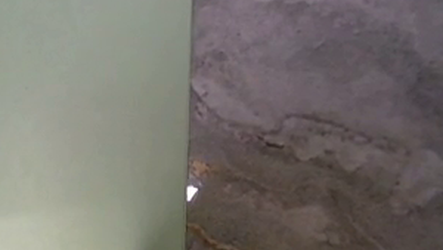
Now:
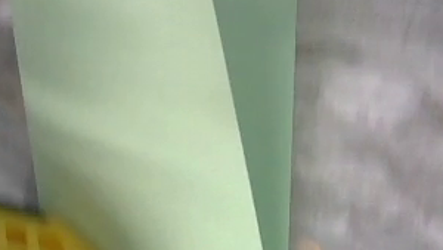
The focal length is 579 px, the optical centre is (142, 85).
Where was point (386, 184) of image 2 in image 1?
[403, 120]
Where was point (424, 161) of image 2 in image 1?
out of view
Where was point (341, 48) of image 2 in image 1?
out of view
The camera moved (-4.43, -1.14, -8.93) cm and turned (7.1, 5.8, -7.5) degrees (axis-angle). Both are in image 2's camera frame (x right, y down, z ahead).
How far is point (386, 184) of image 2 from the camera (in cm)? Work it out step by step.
In image 1: (403, 120)
Lens distortion: small
With the camera's turn undone = (403, 120) rotated by (-7.1, -5.8, 7.5) degrees = (328, 220)
Shift in x = 328 - 386 = -58 px
Pixels from centre = 328 - 142 = 186 px
Depth = (focal length × move right - pixels from centre × move ahead) / shift = (579 × (-4.43) - 186 × (-8.93)) / (-58) = (-2564.97 - (-1660.98)) / (-58) = -903.99 / (-58) = 15.6 cm
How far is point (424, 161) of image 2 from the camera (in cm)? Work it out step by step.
In image 1: out of view, so can't triangulate
Estimated depth ≈ 14.9 cm
